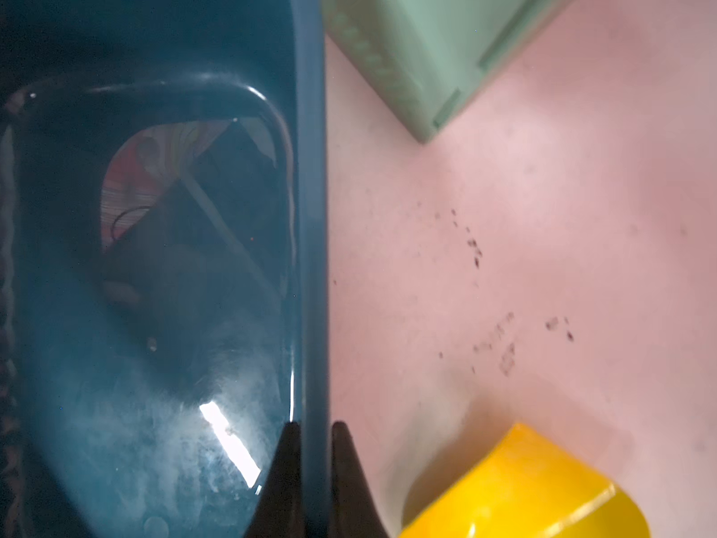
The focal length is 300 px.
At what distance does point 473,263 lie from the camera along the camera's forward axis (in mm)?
138

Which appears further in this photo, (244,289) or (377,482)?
(377,482)

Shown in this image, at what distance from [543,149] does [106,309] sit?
198mm

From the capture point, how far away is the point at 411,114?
4.64 inches

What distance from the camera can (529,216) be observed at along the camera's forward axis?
138 mm

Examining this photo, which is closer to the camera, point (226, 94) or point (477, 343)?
point (226, 94)

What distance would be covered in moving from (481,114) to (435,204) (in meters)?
0.039

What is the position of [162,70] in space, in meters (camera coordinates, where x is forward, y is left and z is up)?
(0.113, 0.079, 0.075)

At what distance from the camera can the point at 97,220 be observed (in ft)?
0.384

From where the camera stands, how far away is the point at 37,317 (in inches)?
4.66

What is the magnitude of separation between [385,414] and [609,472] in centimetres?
10.3

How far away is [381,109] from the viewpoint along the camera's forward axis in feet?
0.426

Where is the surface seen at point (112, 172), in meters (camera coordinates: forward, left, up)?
(0.116, 0.105, 0.038)

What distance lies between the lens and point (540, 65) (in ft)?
0.441

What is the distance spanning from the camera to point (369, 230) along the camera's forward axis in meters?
0.133

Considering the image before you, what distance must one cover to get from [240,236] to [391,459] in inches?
4.57

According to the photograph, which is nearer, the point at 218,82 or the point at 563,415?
the point at 218,82

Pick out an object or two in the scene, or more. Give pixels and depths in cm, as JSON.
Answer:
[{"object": "yellow shovel blade", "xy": [525, 489], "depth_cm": 13.2}]
